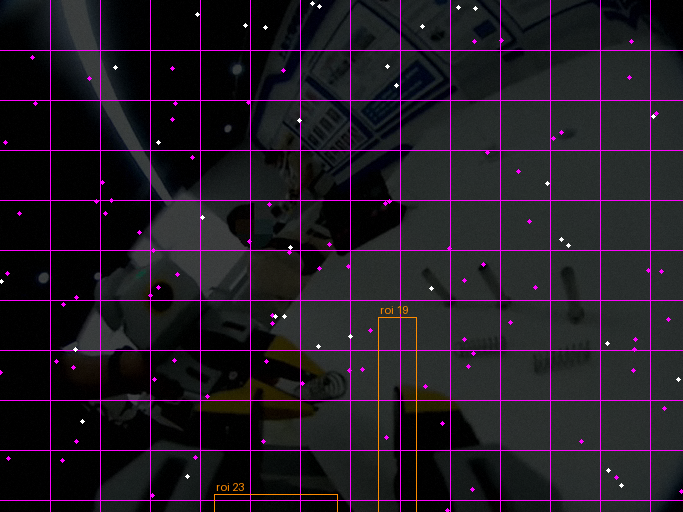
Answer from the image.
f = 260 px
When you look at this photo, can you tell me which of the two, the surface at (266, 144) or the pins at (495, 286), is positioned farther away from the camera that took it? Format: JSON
{"value": "surface at (266, 144)"}

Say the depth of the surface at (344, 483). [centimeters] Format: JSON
{"value_cm": 19}

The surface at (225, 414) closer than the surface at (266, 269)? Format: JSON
{"value": true}

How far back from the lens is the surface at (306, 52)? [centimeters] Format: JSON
{"value_cm": 218}

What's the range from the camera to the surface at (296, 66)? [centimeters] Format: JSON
{"value_cm": 243}

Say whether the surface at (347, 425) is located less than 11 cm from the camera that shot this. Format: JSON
{"value": false}

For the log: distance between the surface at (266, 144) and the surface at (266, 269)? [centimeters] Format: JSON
{"value_cm": 387}

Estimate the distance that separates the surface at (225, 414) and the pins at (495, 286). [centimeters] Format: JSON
{"value_cm": 23}

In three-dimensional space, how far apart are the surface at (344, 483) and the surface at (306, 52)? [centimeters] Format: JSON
{"value_cm": 318}

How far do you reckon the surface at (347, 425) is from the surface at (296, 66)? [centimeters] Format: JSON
{"value_cm": 328}

